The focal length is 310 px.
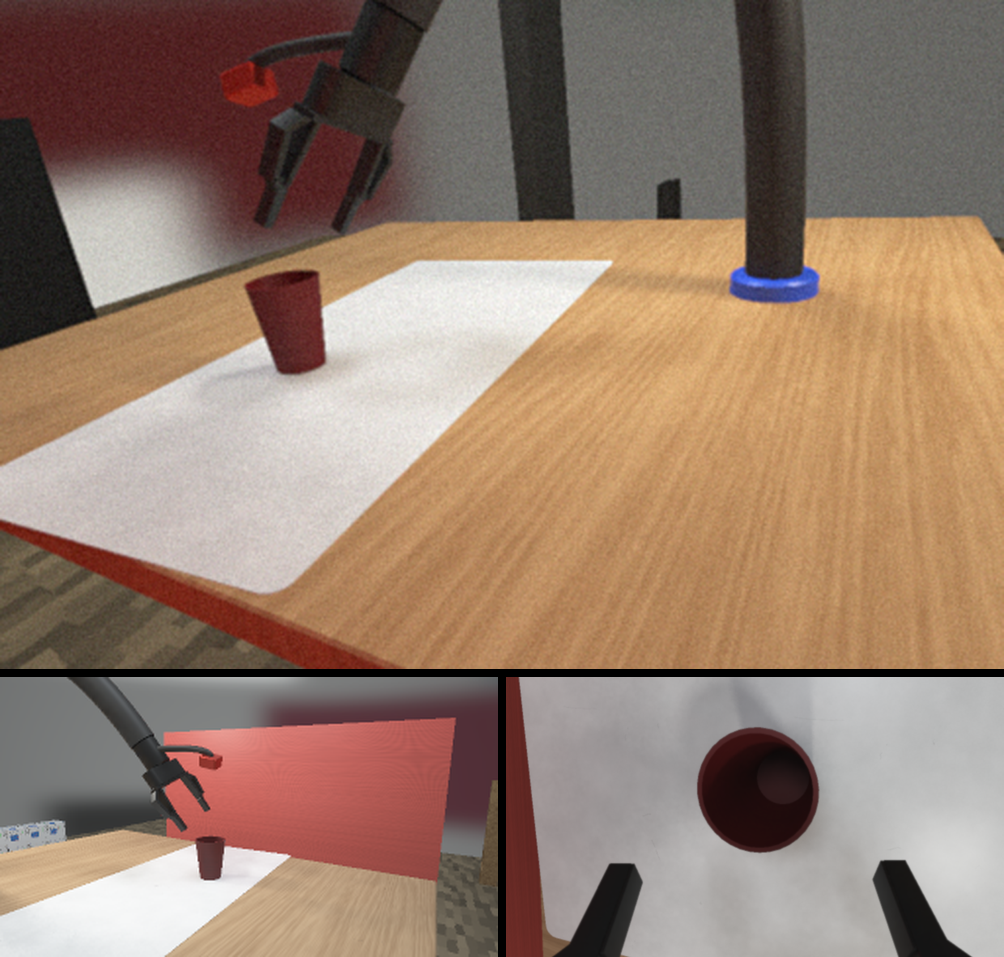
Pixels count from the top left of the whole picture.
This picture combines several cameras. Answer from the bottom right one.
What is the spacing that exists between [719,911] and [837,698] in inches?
8.45

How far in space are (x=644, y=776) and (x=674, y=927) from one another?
0.511 ft

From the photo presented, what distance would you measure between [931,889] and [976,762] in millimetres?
101

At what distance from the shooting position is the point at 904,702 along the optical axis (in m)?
0.22

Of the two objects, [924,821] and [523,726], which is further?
[523,726]

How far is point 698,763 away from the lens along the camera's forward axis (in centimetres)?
27.1

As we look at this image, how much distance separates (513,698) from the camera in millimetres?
528

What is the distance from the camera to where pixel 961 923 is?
0.791ft

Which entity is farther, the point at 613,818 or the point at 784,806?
the point at 613,818

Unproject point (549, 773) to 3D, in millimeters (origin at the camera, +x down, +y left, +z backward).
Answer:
(-44, 210, -316)

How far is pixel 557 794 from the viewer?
31.9 cm

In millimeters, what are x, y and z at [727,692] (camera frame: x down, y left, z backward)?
(-101, 22, -251)

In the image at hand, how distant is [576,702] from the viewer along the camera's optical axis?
0.29 meters

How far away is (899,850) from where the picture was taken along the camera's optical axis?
24.2cm

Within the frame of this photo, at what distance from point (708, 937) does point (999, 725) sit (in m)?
0.30

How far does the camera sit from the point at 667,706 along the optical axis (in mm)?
267

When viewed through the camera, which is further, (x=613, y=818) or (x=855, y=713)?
(x=613, y=818)

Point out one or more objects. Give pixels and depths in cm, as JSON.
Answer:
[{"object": "cup", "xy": [758, 789], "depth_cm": 25.3}]
